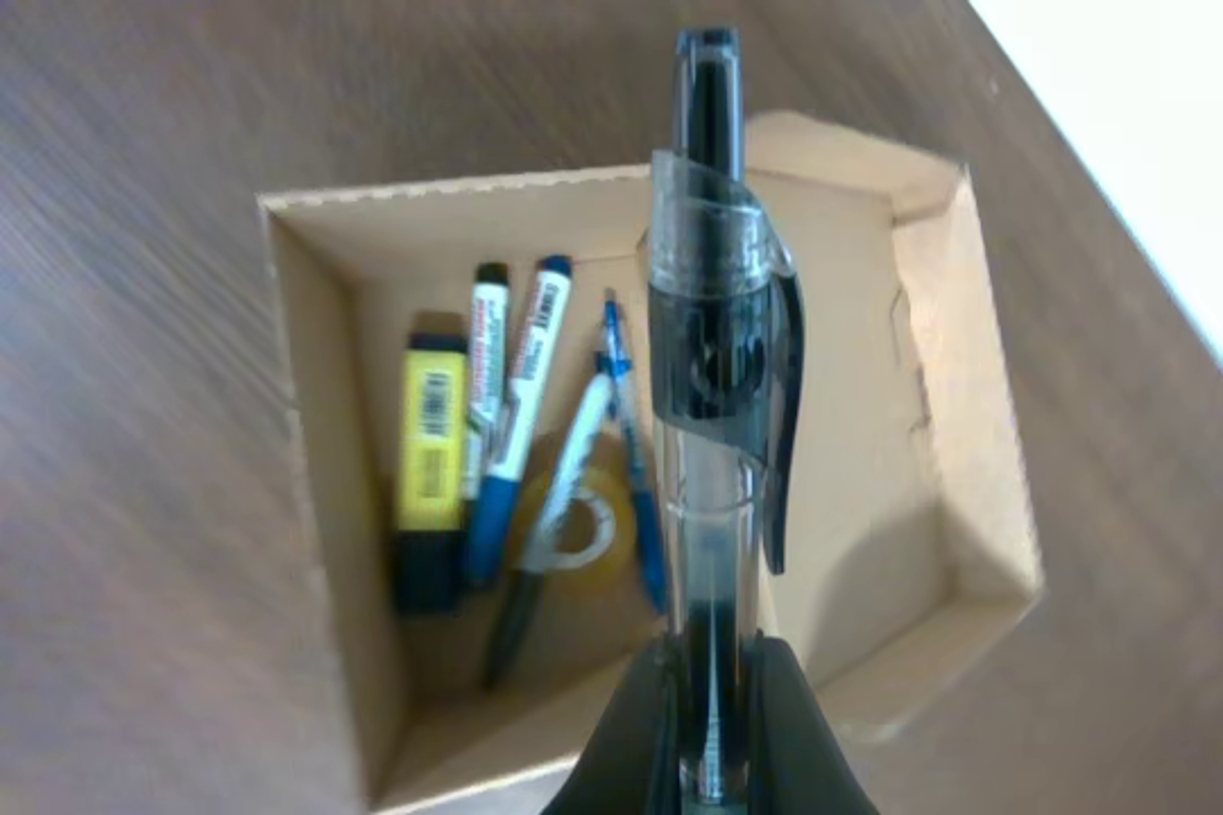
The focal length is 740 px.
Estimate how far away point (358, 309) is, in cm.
31.3
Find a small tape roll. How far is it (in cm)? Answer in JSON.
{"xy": [592, 558], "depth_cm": 32.1}
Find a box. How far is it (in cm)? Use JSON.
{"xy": [909, 585], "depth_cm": 31.2}
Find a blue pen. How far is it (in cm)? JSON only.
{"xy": [617, 363], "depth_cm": 34.0}
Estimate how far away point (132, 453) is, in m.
0.292
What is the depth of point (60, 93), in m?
0.295
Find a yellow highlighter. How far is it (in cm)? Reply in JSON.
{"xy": [435, 361], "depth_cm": 30.9}
